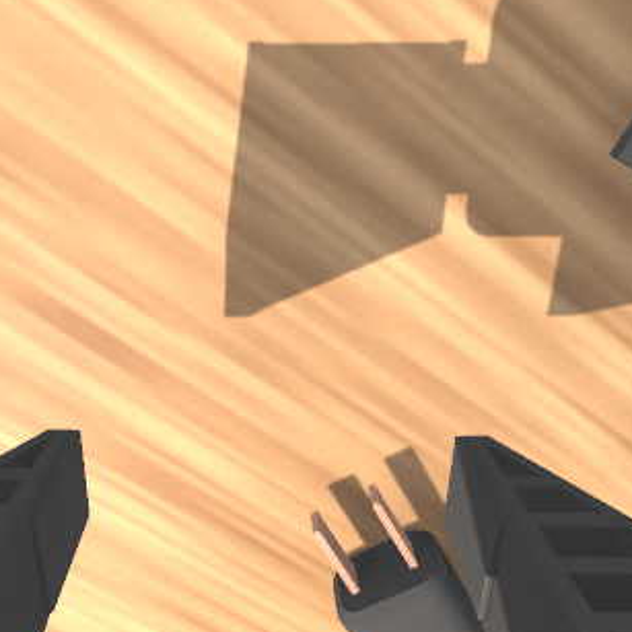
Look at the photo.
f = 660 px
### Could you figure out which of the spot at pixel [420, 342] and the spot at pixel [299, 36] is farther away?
the spot at pixel [420, 342]

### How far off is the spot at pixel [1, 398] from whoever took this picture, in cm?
That's 12.4 cm.

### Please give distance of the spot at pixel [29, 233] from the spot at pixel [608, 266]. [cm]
Just about 10.4 cm.

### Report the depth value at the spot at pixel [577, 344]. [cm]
13.0 cm.

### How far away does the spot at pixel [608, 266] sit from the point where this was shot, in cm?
Roughly 12.5 cm.

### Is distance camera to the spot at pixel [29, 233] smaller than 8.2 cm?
no

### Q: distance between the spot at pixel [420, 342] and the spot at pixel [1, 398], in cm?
I'd say 8.2 cm.

